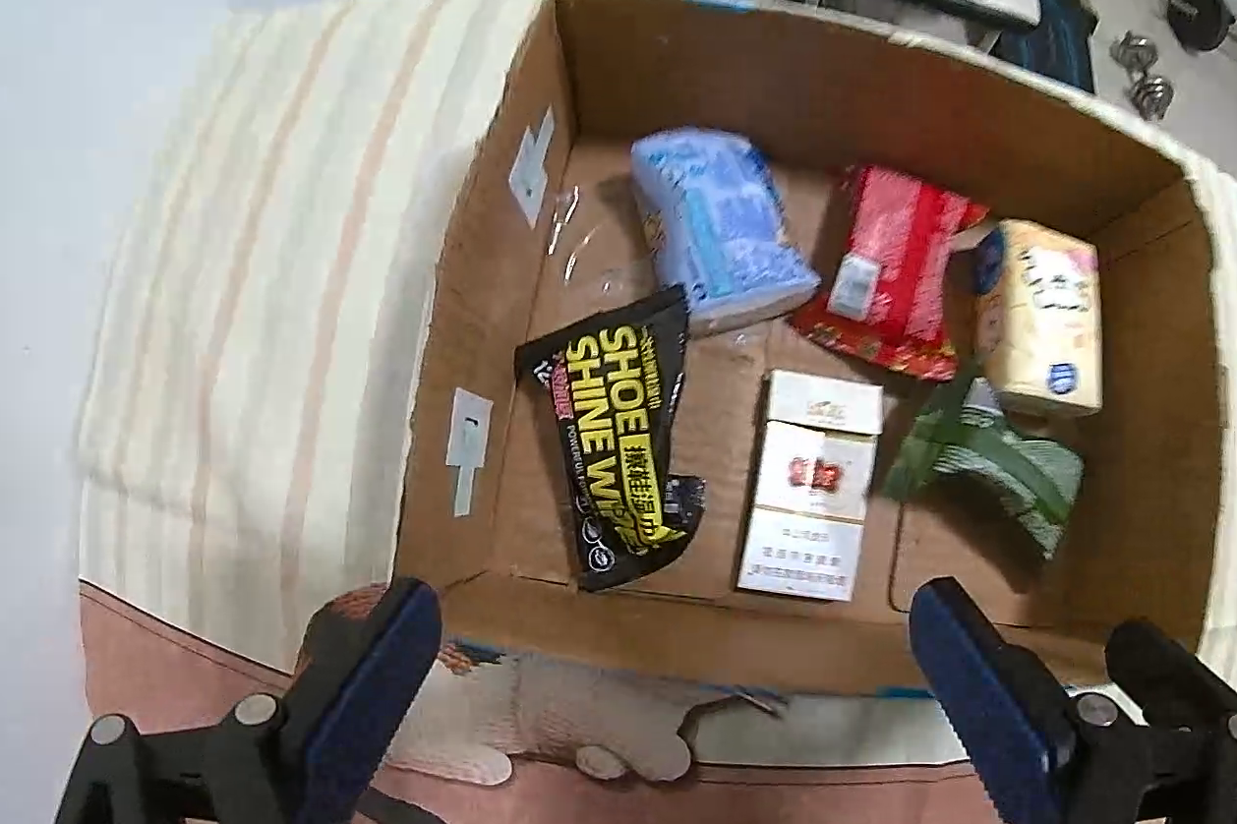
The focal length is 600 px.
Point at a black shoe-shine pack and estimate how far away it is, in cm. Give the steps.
Pixel: (619, 444)
Endpoints: (595, 315), (669, 565)
Apparent size = √((669 - 595)² + (565 - 315)²) = 261 px
Real size ≈ 11.7 cm
Distance from the camera = focal length × real size / apparent size = 600 × 11.7 / 261 = 26.9 cm
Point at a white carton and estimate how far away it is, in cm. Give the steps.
Pixel: (811, 494)
Endpoints: (794, 595), (829, 378)
Apparent size = √((829 - 794)² + (595 - 378)²) = 220 px
Real size ≈ 10.7 cm
Distance from the camera = focal length × real size / apparent size = 600 × 10.7 / 220 = 29.2 cm
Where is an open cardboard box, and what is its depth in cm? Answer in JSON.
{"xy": [462, 292], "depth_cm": 20.9}
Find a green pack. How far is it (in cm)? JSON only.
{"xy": [993, 464], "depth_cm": 24.6}
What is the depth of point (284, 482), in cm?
28.9
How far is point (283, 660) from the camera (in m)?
0.277
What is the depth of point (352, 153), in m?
0.315
